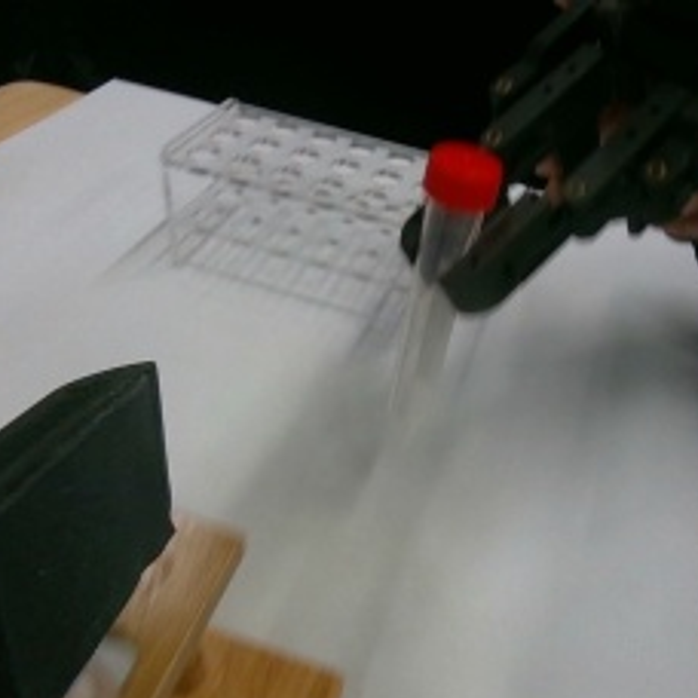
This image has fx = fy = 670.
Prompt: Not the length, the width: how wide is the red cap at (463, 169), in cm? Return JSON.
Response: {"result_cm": 2.1}

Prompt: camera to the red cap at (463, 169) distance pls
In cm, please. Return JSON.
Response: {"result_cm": 17.8}

